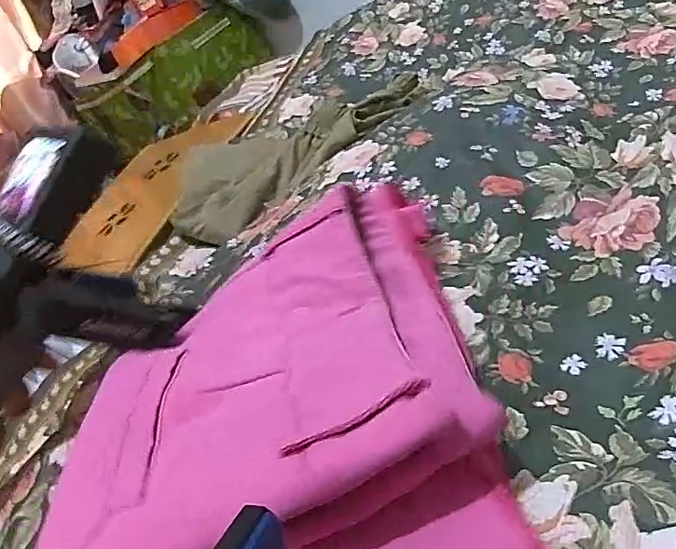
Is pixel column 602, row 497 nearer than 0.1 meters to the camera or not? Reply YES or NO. NO
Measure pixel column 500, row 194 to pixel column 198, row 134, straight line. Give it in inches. Just about 31.5 inches.
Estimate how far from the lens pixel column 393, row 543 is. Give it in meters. Looks like 0.150 meters.
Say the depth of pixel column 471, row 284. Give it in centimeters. 30.4 centimeters or so.
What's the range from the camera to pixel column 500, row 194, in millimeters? It's roughly 355 millimeters from the lens.
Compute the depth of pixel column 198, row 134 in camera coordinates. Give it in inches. 40.7 inches.
